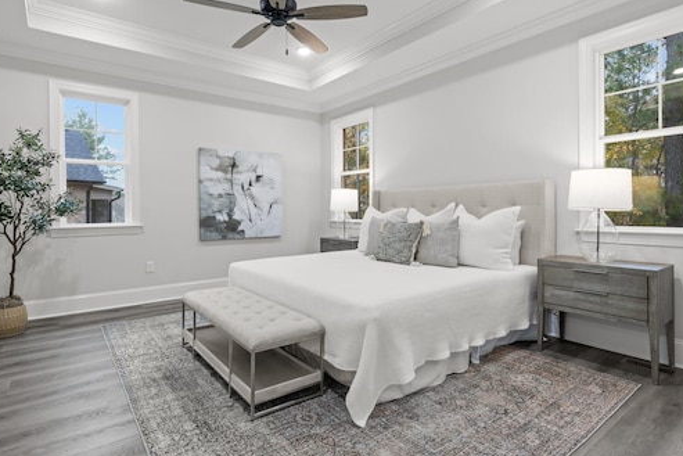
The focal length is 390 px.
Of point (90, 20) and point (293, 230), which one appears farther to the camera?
point (293, 230)

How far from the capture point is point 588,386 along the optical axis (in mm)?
2467

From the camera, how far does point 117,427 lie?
77.9 inches

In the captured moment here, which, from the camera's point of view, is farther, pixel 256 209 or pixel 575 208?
pixel 256 209

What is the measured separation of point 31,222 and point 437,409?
3598 millimetres

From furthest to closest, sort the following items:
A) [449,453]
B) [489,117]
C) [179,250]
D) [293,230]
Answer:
1. [293,230]
2. [179,250]
3. [489,117]
4. [449,453]

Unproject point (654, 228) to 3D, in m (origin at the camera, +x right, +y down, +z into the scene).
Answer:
(2.22, -0.01, 2.84)

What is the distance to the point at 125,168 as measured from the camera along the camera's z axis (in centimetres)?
440

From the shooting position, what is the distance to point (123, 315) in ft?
13.0

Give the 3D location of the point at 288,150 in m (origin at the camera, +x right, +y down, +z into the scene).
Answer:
(-0.77, -1.13, 5.63)

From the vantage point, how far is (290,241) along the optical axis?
5.69 m

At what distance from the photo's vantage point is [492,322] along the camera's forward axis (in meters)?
2.75

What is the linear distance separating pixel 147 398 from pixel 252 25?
3.32 metres

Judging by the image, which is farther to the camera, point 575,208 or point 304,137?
point 304,137

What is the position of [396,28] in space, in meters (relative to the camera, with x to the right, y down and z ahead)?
(0.54, -1.95, 3.77)

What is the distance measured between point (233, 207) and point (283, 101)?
168 cm

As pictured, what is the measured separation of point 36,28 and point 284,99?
112 inches

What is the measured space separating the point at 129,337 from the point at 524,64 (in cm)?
416

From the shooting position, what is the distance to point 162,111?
4550 millimetres

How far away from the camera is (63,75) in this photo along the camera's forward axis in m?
3.93

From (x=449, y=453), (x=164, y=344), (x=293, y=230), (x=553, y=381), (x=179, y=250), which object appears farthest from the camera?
(x=293, y=230)

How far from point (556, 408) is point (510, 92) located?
8.74ft

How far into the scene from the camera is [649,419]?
2.09 meters
